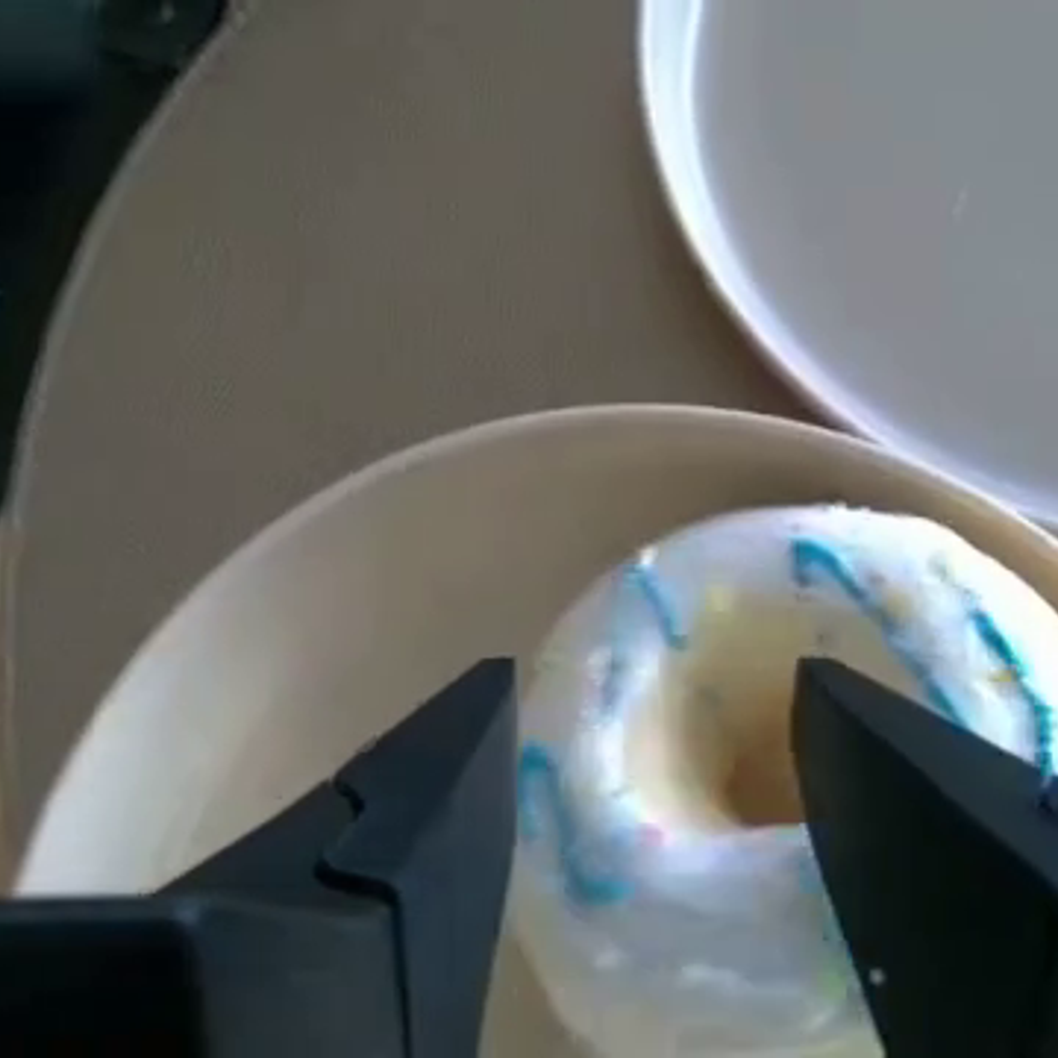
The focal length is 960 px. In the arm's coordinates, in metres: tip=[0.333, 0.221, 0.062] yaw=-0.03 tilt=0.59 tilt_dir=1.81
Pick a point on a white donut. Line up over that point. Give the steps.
White donut: pixel (659, 915)
Spot straight below the gripper: (679, 700)
Gap right in the picture: about -0.002 m
Gap up in the picture: about -0.025 m
Picture right, in the arm's axes = (cos(yaw), sin(yaw)) = (cos(-0.03), sin(-0.03)) = (1.000, -0.030)
Picture up, in the arm's axes = (-sin(yaw), cos(yaw)) = (0.030, 1.000)
Move = gap right * picture right + gap up * picture up = -0.002 * (1.000, -0.030) + (-0.025) * (0.030, 1.000) = (-0.003, -0.025) m
Goal = tip + move = (0.333, 0.221) + (-0.003, -0.025) = (0.330, 0.196) m
Length of the move = sqrt((-0.003)^2 + (-0.025)^2) = 0.025 m
Lined up already (within 0.02 m)? 0.025 >= 0.02, so no
